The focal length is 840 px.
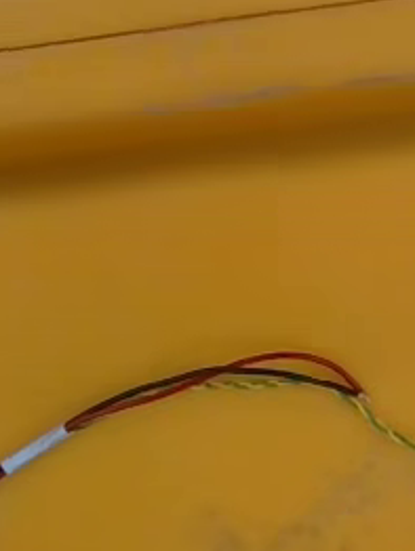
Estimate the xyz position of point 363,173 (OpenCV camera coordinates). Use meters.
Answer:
(0.045, -0.029, 0.245)

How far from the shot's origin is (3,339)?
0.253m

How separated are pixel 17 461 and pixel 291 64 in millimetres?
148

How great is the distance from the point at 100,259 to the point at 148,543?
3.61 inches

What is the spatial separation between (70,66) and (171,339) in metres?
0.096

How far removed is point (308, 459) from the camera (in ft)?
0.836

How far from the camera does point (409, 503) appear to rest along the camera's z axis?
0.839 feet

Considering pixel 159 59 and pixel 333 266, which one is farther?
pixel 333 266

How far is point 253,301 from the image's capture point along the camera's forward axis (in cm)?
24.9

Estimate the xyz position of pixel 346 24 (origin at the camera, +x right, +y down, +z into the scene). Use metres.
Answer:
(0.029, -0.051, 0.179)

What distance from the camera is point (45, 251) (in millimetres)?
250

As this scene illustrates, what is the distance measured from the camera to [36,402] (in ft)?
0.837

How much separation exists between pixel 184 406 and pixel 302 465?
4.1 centimetres

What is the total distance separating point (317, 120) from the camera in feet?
0.756

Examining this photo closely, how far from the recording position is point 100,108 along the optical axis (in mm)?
183

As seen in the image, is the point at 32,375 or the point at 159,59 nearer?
the point at 159,59

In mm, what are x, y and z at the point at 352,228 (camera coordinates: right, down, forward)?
(43, -13, 246)

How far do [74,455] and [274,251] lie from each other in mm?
88

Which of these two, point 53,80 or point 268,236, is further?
point 268,236

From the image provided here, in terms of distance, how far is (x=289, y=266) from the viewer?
0.814ft
